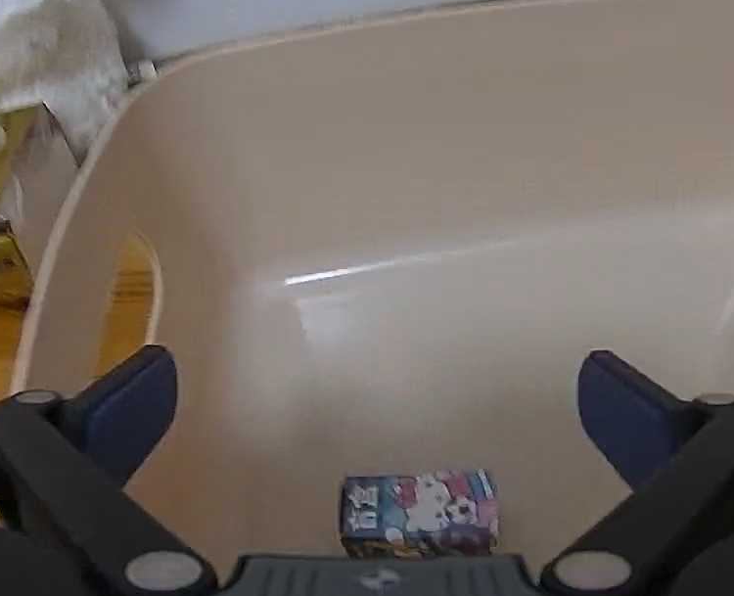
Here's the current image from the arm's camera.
Q1. how far away is the surface at (30,181) from the camera in this shot
(Unit: millimeters) Number only.
A1. 346

Q2. distance camera the surface at (448,277)
(Unit: millimeters) Number only.
A2. 320

Q3. How far does the surface at (696,371) lie from the point of view of this shot, in millimeters? Number only.
A3. 271

Q4. Please report the distance between the lens and the surface at (329,159). (Unit: millimeters) Number only.
A4. 292

